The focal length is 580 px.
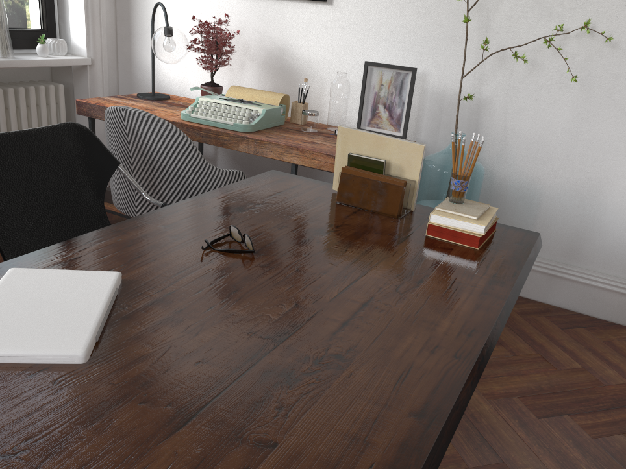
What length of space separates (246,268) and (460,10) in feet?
7.10

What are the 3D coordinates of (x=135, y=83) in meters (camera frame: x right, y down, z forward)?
(-1.24, -1.05, 4.05)

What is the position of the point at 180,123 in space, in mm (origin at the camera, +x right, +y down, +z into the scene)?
(-677, -565, 2953)

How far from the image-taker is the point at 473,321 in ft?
4.02

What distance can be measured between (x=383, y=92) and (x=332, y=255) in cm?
177

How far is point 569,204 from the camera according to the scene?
2.92 meters

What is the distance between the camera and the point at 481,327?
1.20 meters

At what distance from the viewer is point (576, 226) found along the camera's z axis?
9.63 feet

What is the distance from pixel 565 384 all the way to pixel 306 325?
1.68m

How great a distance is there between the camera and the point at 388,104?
3036mm

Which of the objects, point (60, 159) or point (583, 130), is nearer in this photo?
point (60, 159)

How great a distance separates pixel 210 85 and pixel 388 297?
246 centimetres

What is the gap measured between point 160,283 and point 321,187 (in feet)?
3.06

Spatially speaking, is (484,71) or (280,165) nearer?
(484,71)

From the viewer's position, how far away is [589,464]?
1.93 metres

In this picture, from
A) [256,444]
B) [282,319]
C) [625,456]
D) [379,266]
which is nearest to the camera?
[256,444]

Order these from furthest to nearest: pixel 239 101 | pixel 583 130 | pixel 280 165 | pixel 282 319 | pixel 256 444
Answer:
pixel 280 165 > pixel 239 101 > pixel 583 130 > pixel 282 319 > pixel 256 444

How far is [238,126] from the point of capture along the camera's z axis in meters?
2.83

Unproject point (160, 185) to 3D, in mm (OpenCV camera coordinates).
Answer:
(-660, -211, 2506)

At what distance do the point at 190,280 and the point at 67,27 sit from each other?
3.29m

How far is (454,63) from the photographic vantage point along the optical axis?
3.00 meters

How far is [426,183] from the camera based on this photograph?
2.82 m
